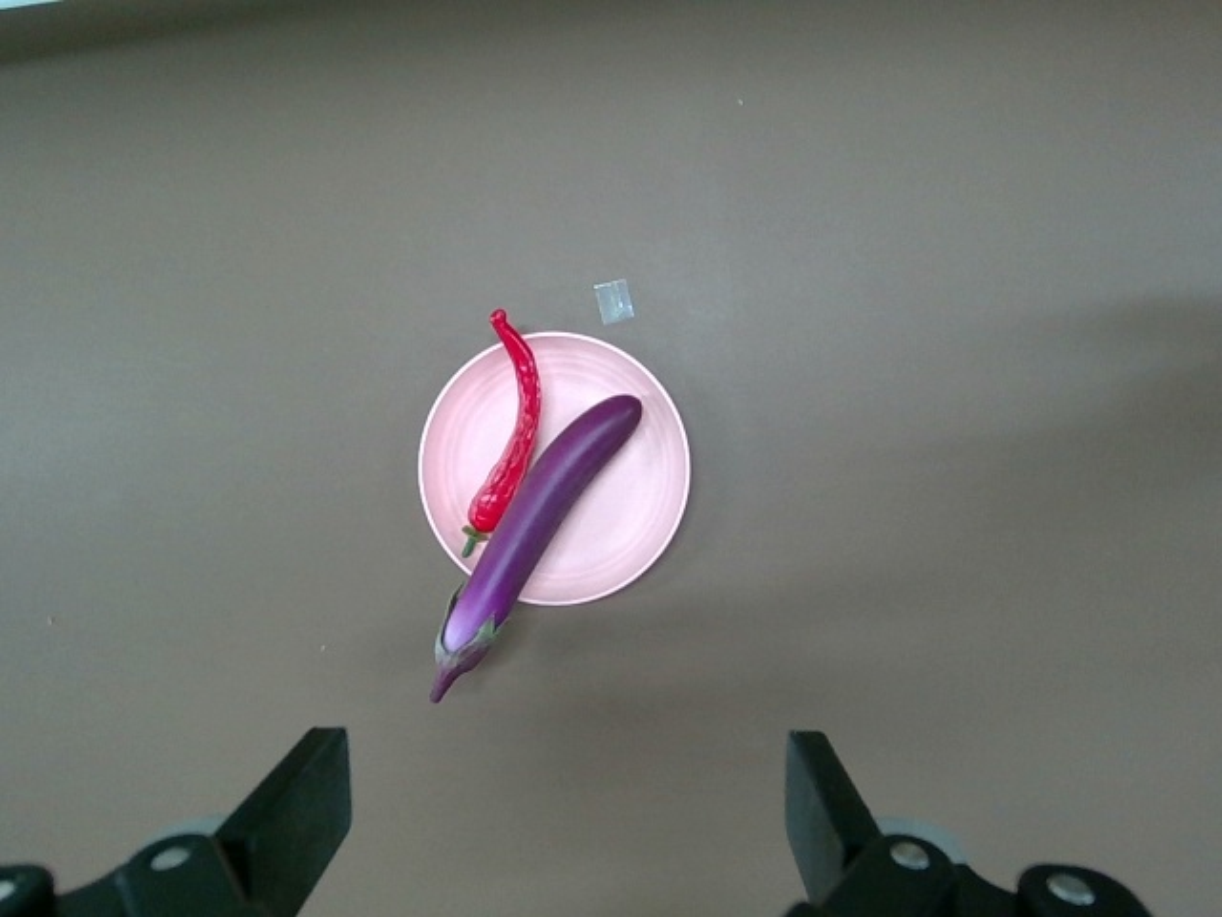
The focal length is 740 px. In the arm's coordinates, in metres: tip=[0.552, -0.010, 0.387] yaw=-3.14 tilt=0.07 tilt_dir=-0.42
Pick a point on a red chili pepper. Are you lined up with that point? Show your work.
Red chili pepper: pixel (485, 511)
Going straight down, the gripper lands at: (636, 520)
Error right in the image ≈ -0.108 m
Error up in the image ≈ 0.009 m
Image right, in the arm's axes = (cos(yaw), sin(yaw)) = (cos(-3.14), sin(-3.14)) = (-1.000, -0.002)
Image up, in the arm's axes = (-sin(yaw), cos(yaw)) = (0.002, -1.000)
Move = error right * image right + error up * image up = -0.108 * (-1.000, -0.002) + 0.009 * (0.002, -1.000) = (0.108, -0.009) m
Target = tip + move = (0.552, -0.010) + (0.108, -0.009) = (0.660, -0.019) m
Distance to move = sqrt(0.108^2 + (-0.009)^2) = 0.108 m
Lined up (within 0.02 m)? 0.108 >= 0.02, so no
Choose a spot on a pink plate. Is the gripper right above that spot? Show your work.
Pink plate: pixel (621, 524)
Going straight down, the gripper lands at: (636, 520)
Error right in the image ≈ -0.011 m
Error up in the image ≈ -0.003 m
Image right, in the arm's axes = (cos(yaw), sin(yaw)) = (cos(-3.14), sin(-3.14)) = (-1.000, -0.002)
Image up, in the arm's axes = (-sin(yaw), cos(yaw)) = (0.002, -1.000)
Move = error right * image right + error up * image up = -0.011 * (-1.000, -0.002) + (-0.003) * (0.002, -1.000) = (0.011, 0.003) m
Target = tip + move = (0.552, -0.010) + (0.011, 0.003) = (0.563, -0.007) m
Distance to move = sqrt(0.011^2 + 0.003^2) = 0.011 m
Lined up (within 0.02 m)? 0.011 < 0.02, so yes
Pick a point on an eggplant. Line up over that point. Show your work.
Eggplant: pixel (587, 444)
Going straight down, the gripper lands at: (636, 520)
Error right in the image ≈ -0.032 m
Error up in the image ≈ 0.057 m
Image right, in the arm's axes = (cos(yaw), sin(yaw)) = (cos(-3.14), sin(-3.14)) = (-1.000, -0.002)
Image up, in the arm's axes = (-sin(yaw), cos(yaw)) = (0.002, -1.000)
Move = error right * image right + error up * image up = -0.032 * (-1.000, -0.002) + 0.057 * (0.002, -1.000) = (0.032, -0.057) m
Target = tip + move = (0.552, -0.010) + (0.032, -0.057) = (0.584, -0.067) m
Distance to move = sqrt(0.032^2 + (-0.057)^2) = 0.065 m
Lined up to begin with (within 0.02 m)? 0.065 >= 0.02, so no
